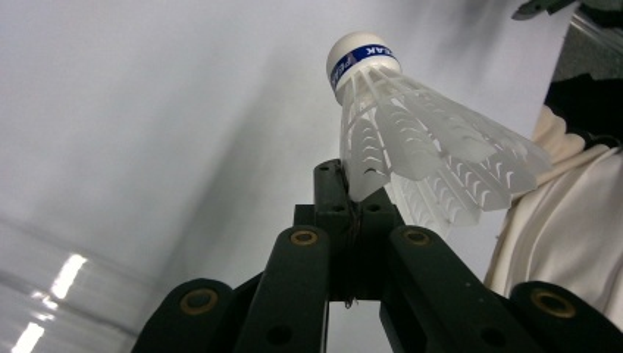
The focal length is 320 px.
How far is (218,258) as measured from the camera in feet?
0.718

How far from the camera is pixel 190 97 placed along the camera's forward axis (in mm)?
230

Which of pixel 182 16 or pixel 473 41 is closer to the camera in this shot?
pixel 182 16

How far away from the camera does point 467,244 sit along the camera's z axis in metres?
0.254

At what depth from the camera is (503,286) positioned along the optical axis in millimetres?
293

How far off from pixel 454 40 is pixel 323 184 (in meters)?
0.245

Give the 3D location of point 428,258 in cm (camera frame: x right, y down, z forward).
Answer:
(2.5, 1.7, 6.8)

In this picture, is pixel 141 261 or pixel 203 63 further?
pixel 203 63

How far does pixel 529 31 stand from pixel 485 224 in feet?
0.602

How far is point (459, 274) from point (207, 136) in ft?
0.661

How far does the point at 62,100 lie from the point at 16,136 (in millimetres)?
35

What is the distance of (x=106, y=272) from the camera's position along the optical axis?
0.674 feet

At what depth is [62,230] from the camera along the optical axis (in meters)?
0.204

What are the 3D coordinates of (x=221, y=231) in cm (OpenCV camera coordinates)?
(-6.3, 3.8, 22.1)

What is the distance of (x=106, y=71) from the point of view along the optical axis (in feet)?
0.728

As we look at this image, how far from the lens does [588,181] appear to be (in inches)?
12.40

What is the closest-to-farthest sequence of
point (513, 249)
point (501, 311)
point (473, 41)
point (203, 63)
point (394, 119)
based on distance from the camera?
point (501, 311) < point (394, 119) < point (203, 63) < point (473, 41) < point (513, 249)
